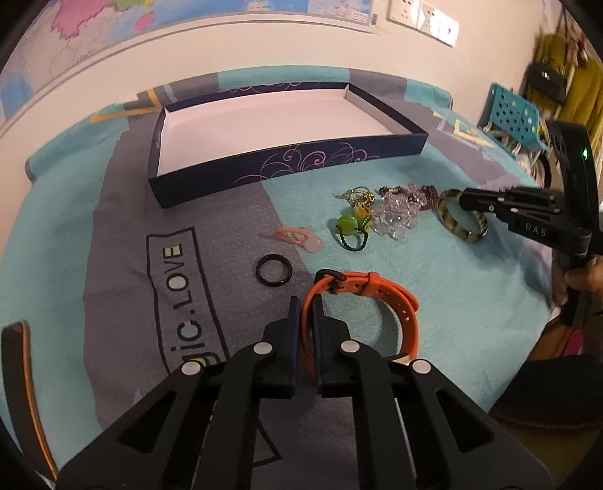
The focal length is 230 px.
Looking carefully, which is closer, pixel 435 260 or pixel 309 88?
pixel 435 260

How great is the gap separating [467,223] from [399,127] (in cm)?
16.1

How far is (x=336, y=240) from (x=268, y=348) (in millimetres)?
102

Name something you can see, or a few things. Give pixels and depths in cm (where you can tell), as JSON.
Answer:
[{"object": "orange watch band", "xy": [377, 287]}, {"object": "blue perforated crate", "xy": [516, 117]}, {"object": "pink hair clip", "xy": [298, 238], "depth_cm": 15.9}, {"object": "black ring", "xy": [274, 270]}, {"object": "shallow navy box", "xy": [286, 166], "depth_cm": 19.1}, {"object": "green hair tie", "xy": [351, 230]}]

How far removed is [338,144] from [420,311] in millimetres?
152

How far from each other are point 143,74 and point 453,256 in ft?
1.598

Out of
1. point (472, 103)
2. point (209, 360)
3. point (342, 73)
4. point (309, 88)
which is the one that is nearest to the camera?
point (209, 360)

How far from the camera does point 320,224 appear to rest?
169 mm

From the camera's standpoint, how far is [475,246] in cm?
17.1

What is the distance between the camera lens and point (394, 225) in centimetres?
17.0

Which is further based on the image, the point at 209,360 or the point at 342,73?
the point at 342,73

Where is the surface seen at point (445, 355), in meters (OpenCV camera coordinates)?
(0.090, 0.072, 0.114)

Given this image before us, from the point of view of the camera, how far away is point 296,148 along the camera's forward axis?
179mm

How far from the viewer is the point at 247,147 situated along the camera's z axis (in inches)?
8.66

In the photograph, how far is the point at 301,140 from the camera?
23.6 centimetres

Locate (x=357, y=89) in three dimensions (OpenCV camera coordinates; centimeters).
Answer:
(8.8, -25.0, 31.0)

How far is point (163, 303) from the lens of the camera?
0.393 feet

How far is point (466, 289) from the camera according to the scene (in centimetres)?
14.4
